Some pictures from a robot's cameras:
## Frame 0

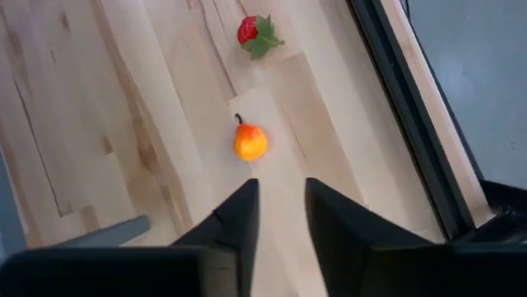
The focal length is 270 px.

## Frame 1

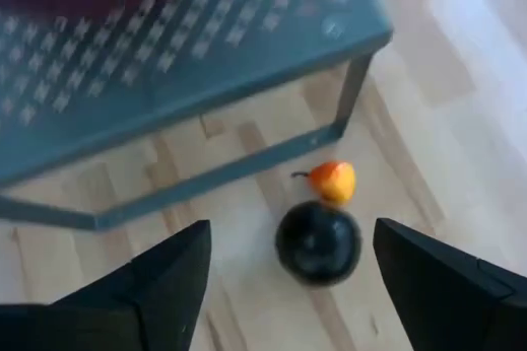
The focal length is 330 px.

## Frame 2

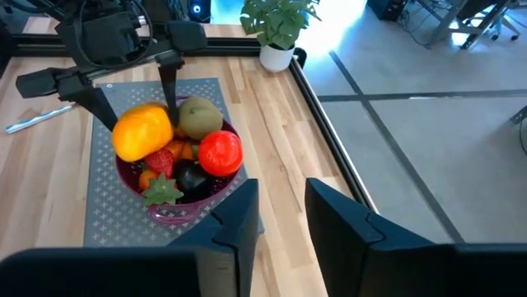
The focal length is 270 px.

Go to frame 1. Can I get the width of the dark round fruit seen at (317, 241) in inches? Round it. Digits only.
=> 2
